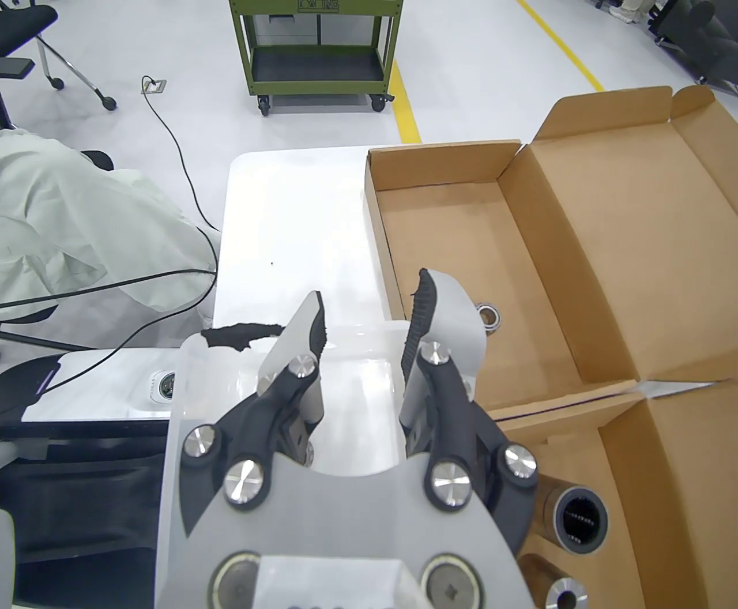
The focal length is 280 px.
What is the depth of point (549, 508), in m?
0.199
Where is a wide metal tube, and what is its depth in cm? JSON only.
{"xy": [569, 517], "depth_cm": 21.3}
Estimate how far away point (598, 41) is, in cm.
195.3
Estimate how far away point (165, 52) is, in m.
1.472
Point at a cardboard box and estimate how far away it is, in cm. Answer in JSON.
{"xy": [598, 235], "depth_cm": 28.9}
